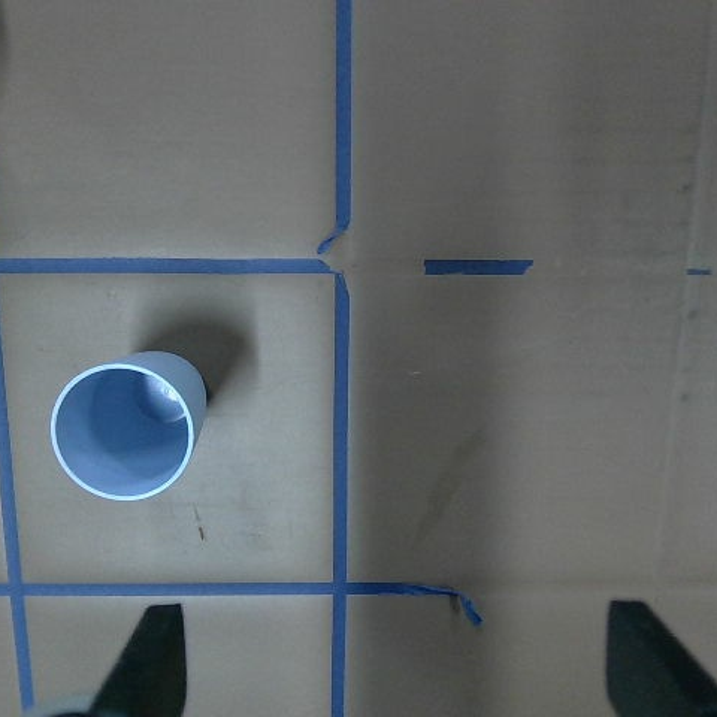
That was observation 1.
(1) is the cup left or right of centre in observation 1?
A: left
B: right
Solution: A
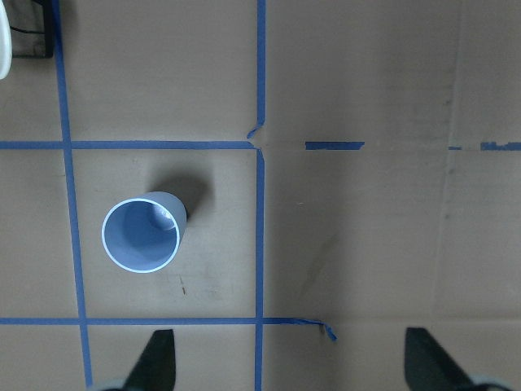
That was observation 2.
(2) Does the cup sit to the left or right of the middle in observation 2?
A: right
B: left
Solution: B
